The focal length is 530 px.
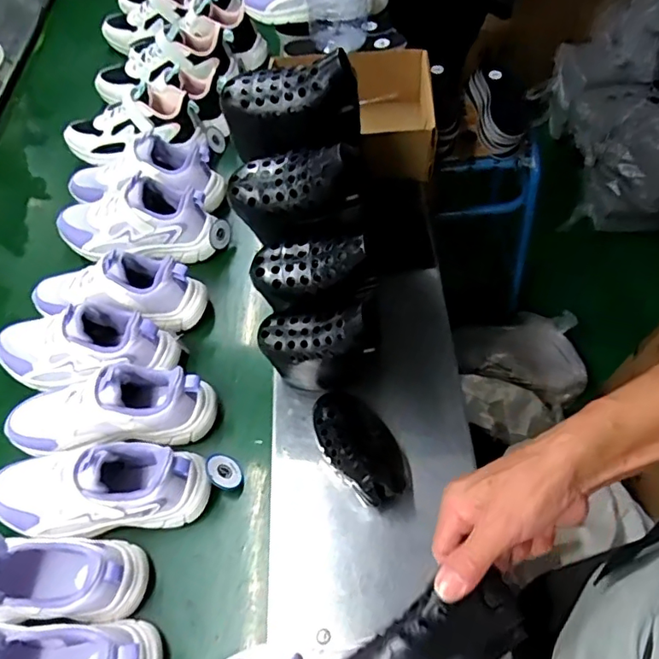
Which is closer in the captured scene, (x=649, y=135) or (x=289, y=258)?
(x=289, y=258)

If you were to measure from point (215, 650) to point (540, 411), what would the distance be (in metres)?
0.885

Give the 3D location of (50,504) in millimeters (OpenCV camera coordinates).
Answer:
(-308, 193, 595)

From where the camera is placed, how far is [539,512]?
0.351 m

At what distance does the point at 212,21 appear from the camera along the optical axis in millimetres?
995

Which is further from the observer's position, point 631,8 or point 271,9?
point 631,8

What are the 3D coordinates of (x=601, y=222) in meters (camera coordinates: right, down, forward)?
(0.803, -0.316, 1.561)

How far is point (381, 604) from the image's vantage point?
1.708 ft

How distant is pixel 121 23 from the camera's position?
1.109 m

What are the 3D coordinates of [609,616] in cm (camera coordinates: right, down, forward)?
(20.7, 21.2, 38.9)

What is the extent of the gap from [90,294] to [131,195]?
15.9 centimetres

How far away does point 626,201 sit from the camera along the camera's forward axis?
1481 mm

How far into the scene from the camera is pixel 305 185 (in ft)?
1.808

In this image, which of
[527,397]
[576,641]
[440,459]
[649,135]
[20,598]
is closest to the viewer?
[576,641]

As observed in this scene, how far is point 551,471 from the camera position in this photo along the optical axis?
352mm

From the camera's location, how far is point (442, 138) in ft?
3.367

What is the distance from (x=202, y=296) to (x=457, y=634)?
1.801 ft

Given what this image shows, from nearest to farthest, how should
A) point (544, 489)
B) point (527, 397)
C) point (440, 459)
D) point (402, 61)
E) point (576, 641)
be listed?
1. point (544, 489)
2. point (576, 641)
3. point (440, 459)
4. point (402, 61)
5. point (527, 397)

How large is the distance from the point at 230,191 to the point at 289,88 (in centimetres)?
13.0

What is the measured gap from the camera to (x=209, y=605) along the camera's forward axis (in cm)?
58.2

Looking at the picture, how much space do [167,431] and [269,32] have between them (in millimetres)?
767

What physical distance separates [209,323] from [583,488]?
1.809 feet

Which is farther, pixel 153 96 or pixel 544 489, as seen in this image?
pixel 153 96
